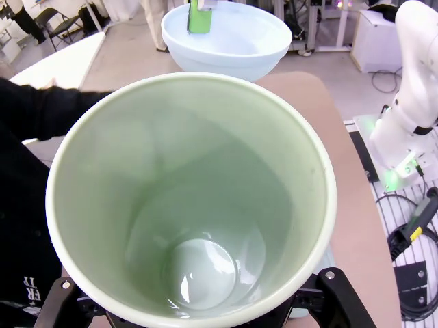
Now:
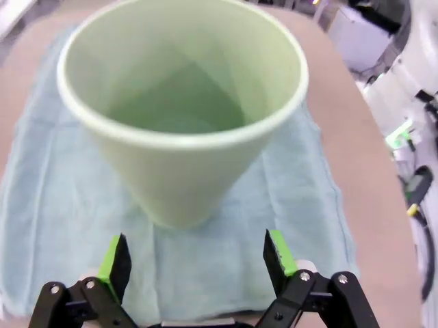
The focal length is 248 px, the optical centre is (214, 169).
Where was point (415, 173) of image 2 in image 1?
[426, 195]
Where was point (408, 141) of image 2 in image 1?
[417, 167]
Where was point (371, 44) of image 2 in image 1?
[397, 43]
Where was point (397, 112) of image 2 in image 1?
[401, 147]
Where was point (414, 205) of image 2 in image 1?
[419, 227]
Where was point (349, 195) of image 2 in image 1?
[333, 244]
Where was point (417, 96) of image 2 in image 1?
[414, 132]
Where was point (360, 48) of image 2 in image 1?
[388, 49]
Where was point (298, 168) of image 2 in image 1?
hidden
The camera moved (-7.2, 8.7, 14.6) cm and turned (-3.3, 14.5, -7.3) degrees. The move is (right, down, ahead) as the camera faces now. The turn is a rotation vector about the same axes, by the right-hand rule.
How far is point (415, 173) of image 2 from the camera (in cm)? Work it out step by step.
In image 1: (426, 195)
Lens distortion: too large to triangulate
Estimated depth ≈ 43.5 cm
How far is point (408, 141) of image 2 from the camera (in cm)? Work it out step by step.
In image 1: (417, 167)
Lens distortion: too large to triangulate
Estimated depth ≈ 44.3 cm
